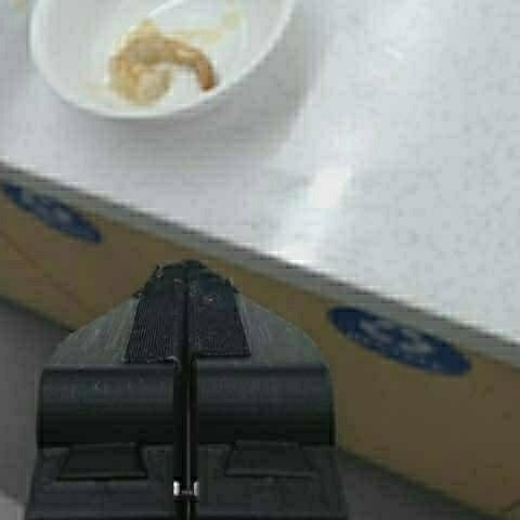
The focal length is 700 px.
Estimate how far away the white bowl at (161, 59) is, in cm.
37.6
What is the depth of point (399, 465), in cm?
96.0
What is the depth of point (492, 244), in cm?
32.9
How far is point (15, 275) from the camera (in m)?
0.947
